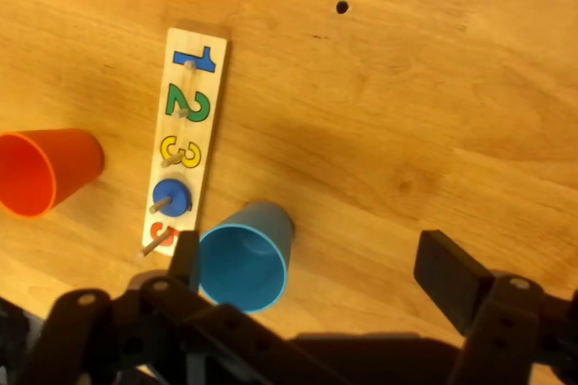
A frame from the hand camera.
How long is the board in actual size? Roughly 21.9 centimetres.
Could you estimate how far the board is from the camera? Roughly 34.8 centimetres.
